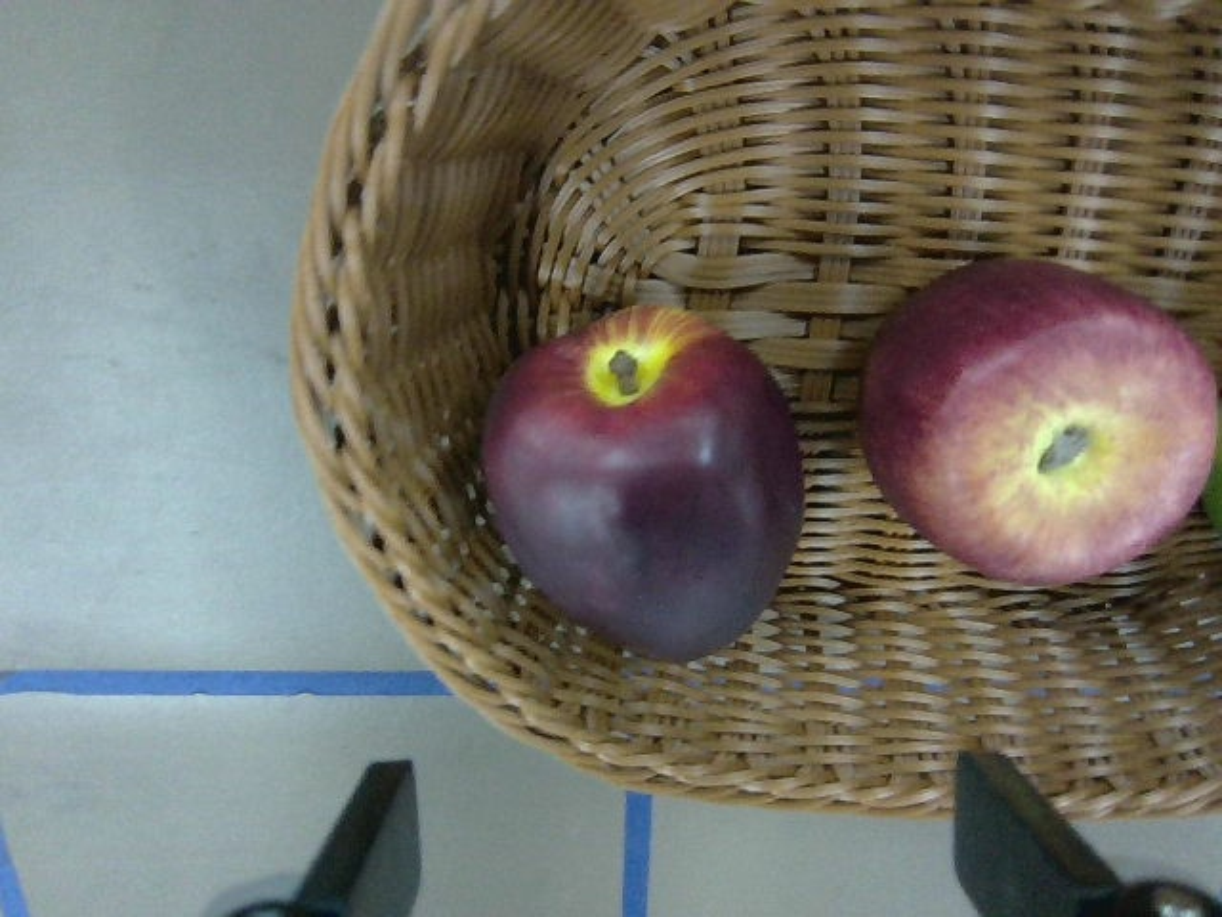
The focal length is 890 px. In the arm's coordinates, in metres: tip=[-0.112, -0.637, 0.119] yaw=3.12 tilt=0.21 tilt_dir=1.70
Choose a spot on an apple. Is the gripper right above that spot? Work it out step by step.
Apple: pixel (642, 459)
Where the gripper would land: (659, 642)
Offset right in the image: about -0.003 m
Offset up in the image: about 0.047 m
Image right, in the arm's axes = (cos(yaw), sin(yaw)) = (cos(3.12), sin(3.12)) = (-1.000, 0.022)
Image up, in the arm's axes = (-sin(yaw), cos(yaw)) = (-0.022, -1.000)
Move = offset right * image right + offset up * image up = -0.003 * (-1.000, 0.022) + 0.047 * (-0.022, -1.000) = (0.002, -0.047) m
Goal = tip + move = (-0.112, -0.637) + (0.002, -0.047) = (-0.110, -0.684) m
Length of the move = sqrt(0.002^2 + (-0.047)^2) = 0.047 m
Lined up (within 0.02 m)? 0.047 >= 0.02, so no
